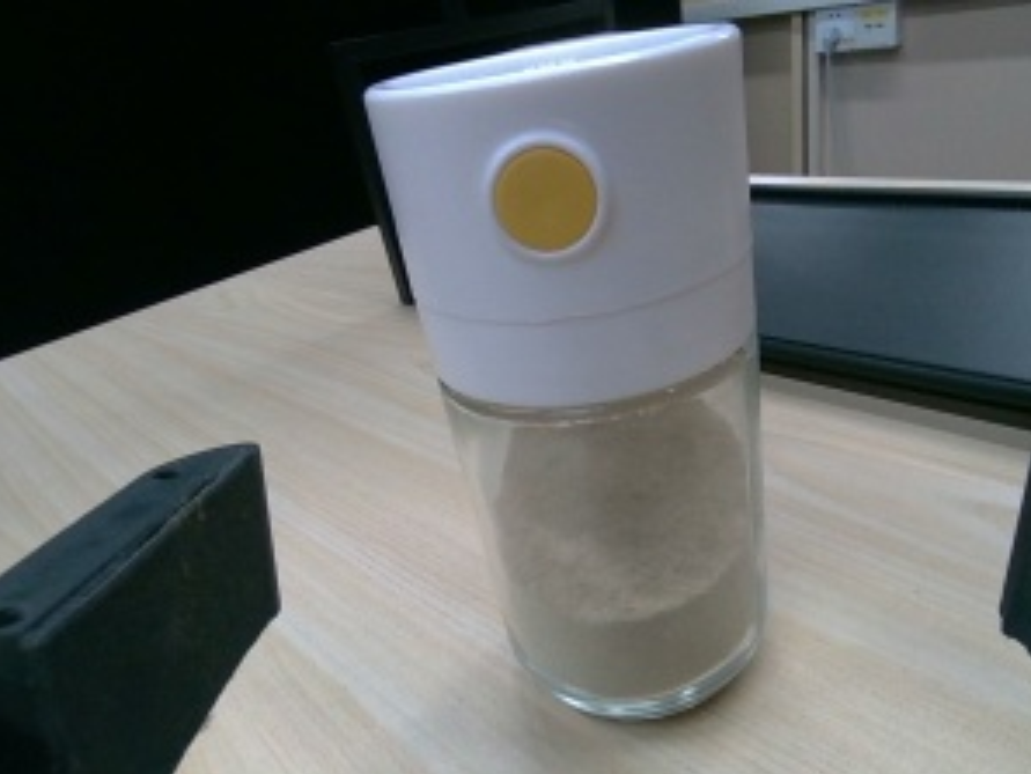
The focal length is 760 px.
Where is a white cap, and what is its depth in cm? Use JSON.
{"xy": [612, 275], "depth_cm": 11.7}
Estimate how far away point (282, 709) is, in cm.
18.9
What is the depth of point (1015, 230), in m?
0.396
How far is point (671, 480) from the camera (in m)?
0.137
